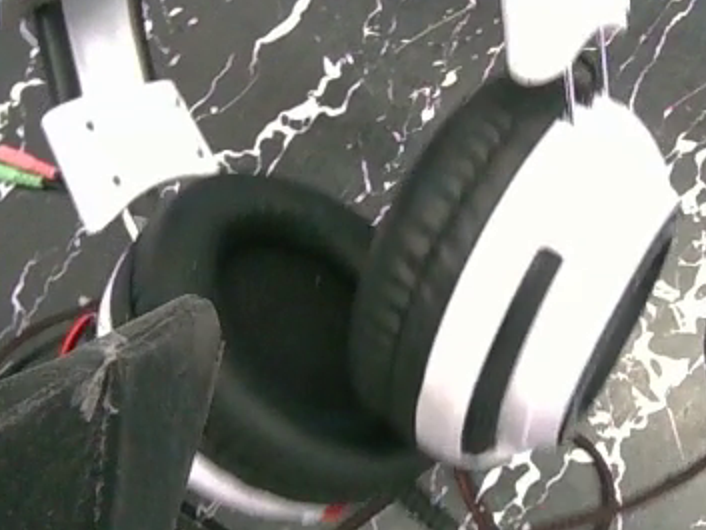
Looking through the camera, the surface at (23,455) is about 0.10 metres away.
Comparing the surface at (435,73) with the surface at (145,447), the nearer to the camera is the surface at (145,447).
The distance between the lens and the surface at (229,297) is 0.24 metres.
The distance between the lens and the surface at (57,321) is 0.46 metres.
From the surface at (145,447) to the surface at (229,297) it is 0.11 metres.
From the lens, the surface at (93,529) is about 0.11 metres away.
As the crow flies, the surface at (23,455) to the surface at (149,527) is 0.04 metres.
